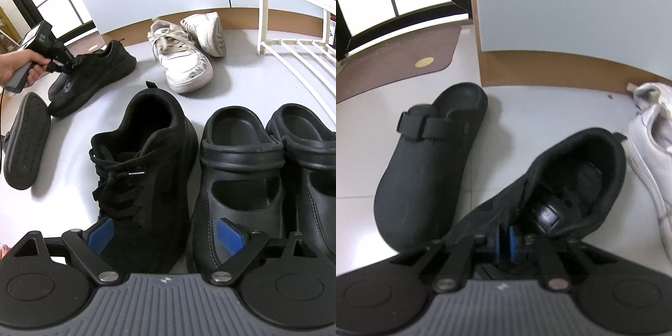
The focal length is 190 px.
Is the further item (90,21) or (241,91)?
(90,21)

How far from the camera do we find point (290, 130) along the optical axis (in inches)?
8.91

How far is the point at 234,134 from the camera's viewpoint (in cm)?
25.4

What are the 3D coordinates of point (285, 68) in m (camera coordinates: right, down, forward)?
(0.289, -0.248, 0.365)

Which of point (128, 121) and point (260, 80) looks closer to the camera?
point (128, 121)

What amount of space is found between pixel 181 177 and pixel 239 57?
0.396 metres

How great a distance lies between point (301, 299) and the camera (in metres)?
0.038

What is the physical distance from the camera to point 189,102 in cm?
37.4

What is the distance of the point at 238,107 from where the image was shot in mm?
253

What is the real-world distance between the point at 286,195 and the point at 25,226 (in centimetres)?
49.4

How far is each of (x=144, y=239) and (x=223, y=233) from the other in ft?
0.351

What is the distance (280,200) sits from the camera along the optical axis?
162mm

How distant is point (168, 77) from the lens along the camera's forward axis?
0.370 metres

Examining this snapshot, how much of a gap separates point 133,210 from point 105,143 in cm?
9.0

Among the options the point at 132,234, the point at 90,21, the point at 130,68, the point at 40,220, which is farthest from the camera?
the point at 90,21

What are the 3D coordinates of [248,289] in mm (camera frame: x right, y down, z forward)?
(25, 37, 47)

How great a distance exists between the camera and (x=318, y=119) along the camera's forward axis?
0.214 meters

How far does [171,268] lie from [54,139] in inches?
17.64

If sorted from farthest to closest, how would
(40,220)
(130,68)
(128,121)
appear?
(130,68) → (40,220) → (128,121)

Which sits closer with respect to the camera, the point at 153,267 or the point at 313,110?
the point at 153,267

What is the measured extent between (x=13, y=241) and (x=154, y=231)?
15.30 inches

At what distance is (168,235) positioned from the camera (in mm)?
205

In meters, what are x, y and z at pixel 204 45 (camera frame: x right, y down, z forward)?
(0.082, -0.278, 0.368)
